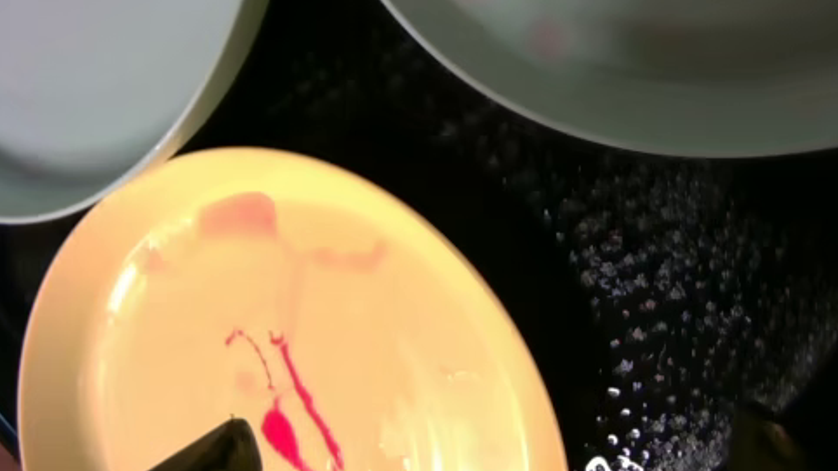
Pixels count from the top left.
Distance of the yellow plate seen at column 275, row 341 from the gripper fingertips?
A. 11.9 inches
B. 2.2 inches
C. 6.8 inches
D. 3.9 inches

D. 3.9 inches

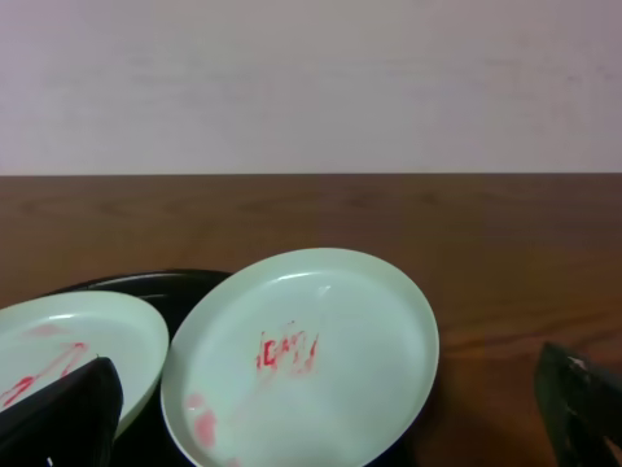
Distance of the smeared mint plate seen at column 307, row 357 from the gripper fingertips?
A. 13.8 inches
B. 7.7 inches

B. 7.7 inches

